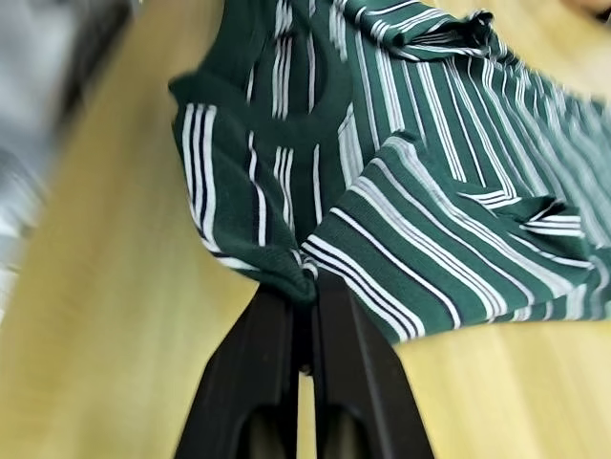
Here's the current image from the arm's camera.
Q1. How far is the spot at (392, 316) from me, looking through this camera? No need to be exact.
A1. around 0.14 metres

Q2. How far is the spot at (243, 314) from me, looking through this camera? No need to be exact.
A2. around 0.07 metres

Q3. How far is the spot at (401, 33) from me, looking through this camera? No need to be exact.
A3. around 0.26 metres

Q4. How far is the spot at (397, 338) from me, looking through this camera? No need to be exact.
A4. around 0.14 metres

